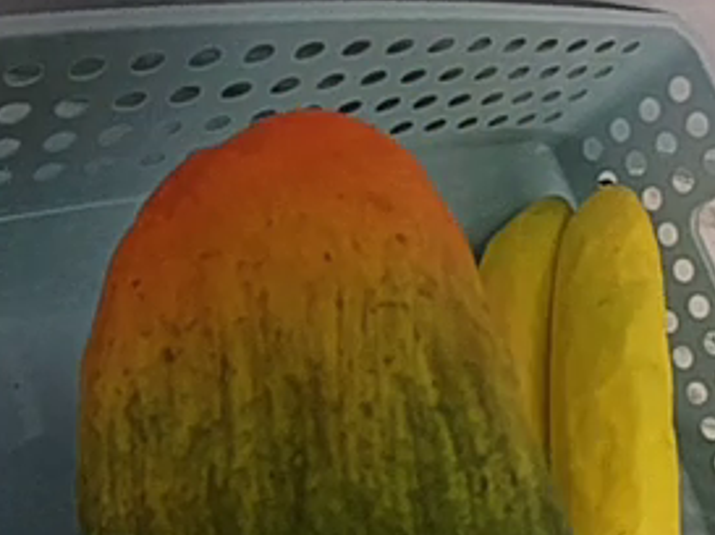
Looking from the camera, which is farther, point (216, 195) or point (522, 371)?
point (522, 371)

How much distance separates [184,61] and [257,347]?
0.426 feet

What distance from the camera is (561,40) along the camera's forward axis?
0.890ft

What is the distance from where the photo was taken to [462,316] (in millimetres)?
98

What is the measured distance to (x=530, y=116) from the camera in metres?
0.322

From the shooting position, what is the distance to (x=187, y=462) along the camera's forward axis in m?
0.087

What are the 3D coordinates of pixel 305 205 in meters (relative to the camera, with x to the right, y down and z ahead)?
(-0.006, -0.007, 0.099)

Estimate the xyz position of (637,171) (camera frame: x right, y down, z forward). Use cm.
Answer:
(10.6, -3.6, 32.3)

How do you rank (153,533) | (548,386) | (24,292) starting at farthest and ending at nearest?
(548,386)
(24,292)
(153,533)

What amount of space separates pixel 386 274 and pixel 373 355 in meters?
0.010

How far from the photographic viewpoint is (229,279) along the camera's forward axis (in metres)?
0.095

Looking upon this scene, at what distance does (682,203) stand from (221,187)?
0.816 feet

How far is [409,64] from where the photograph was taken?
0.817 feet

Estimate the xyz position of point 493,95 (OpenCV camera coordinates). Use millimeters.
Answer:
(46, -58, 294)

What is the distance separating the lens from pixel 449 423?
88 millimetres

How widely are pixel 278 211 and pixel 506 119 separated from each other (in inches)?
9.12

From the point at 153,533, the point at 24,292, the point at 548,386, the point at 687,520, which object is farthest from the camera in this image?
the point at 687,520

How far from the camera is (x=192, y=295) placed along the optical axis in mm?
95

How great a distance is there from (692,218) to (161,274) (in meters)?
0.256

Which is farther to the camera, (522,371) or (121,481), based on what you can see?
(522,371)

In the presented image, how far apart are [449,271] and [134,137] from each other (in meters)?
0.147

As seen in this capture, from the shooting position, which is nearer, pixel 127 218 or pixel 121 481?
pixel 121 481

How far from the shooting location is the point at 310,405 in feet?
0.285
